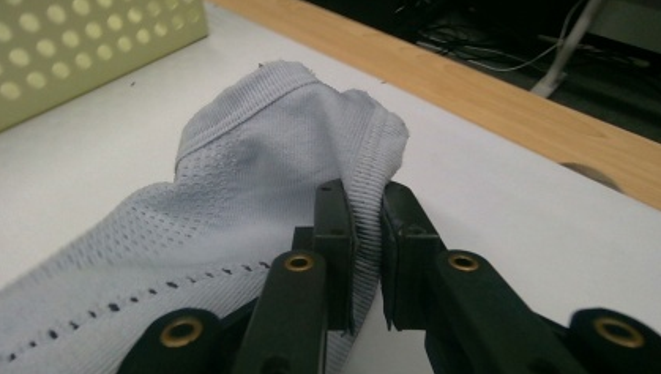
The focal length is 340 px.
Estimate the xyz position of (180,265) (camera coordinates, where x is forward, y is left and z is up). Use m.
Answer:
(0.125, 0.055, -0.029)

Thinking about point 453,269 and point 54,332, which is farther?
point 54,332

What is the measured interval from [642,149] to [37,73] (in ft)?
1.365

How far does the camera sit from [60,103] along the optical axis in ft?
0.770

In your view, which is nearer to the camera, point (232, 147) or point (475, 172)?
point (232, 147)

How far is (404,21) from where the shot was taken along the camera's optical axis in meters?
1.498

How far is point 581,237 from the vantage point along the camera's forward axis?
0.177 meters

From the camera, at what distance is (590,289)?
15.9 centimetres

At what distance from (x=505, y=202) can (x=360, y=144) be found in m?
0.124

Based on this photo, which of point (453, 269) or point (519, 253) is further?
point (519, 253)

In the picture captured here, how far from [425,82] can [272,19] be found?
0.582 feet

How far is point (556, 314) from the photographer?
0.496 ft

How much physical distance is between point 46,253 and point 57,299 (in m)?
0.064

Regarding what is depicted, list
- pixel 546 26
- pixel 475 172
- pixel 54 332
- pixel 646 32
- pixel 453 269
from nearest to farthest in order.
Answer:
1. pixel 453 269
2. pixel 54 332
3. pixel 475 172
4. pixel 646 32
5. pixel 546 26

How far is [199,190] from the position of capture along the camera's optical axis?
0.460 ft

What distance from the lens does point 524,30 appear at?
1.430 meters

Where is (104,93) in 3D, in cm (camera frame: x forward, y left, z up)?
(24.6, 16.3, 6.7)

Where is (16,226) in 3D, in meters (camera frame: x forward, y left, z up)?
(0.174, 0.160, -0.020)

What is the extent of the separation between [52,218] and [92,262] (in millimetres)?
66

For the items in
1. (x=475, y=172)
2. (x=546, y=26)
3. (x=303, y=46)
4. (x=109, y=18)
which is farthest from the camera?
(x=546, y=26)

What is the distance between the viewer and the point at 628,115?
1.273m

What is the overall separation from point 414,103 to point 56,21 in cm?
23.3

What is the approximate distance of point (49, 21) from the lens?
0.204 meters
